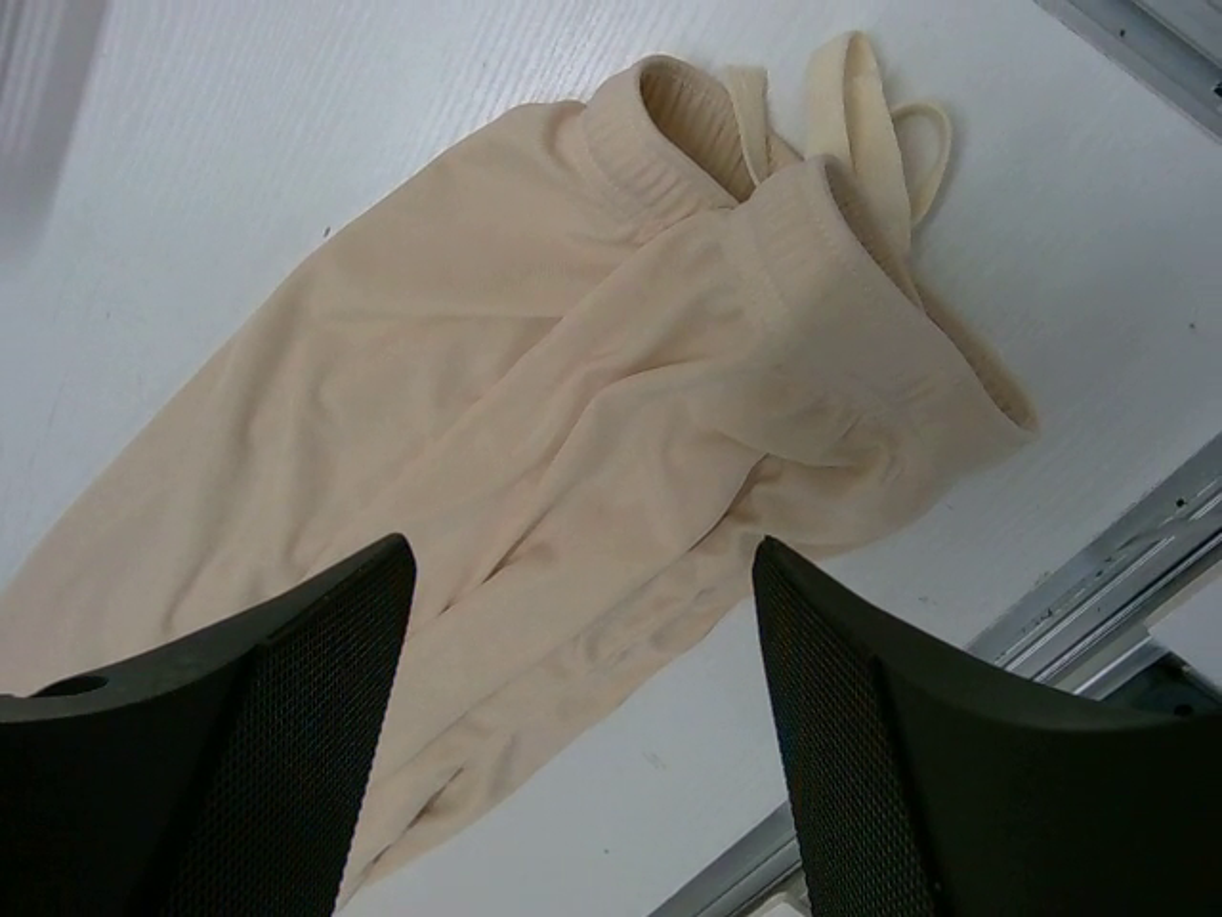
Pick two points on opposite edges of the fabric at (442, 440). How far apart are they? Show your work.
Real span ≈ 22.7 cm
Edge pixels: (315, 253), (619, 700)
Apparent span = √((619 − 315)² + (700 − 253)²) = 541 px
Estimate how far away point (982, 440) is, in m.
0.223
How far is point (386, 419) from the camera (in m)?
0.312
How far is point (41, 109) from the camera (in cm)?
29.8
